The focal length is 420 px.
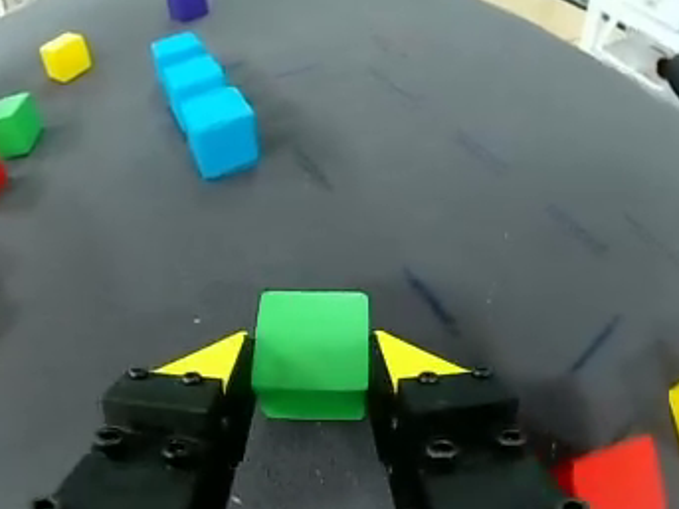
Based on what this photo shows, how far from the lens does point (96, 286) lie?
6.07 inches

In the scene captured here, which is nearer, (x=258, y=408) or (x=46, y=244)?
(x=258, y=408)

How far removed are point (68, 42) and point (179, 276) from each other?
24.4 centimetres

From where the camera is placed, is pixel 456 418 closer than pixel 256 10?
Yes

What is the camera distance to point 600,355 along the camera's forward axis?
137mm

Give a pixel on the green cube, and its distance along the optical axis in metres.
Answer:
(311,351), 0.102 metres

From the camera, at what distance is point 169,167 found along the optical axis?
0.654 ft

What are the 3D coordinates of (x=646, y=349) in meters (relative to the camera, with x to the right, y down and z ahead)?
(0.126, 0.045, 0.136)

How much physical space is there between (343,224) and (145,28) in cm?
30.7

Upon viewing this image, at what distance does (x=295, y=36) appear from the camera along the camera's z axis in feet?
0.972

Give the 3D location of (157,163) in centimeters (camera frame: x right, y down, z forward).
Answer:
(-9.6, -4.6, 20.2)

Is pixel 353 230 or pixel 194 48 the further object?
pixel 194 48

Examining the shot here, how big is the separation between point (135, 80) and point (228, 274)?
19.5 cm

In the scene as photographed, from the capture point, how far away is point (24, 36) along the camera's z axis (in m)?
0.348

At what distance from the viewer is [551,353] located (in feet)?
0.458

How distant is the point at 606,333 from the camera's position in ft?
0.467

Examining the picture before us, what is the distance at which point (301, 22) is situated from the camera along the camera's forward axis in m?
0.315

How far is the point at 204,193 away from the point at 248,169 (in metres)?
0.025
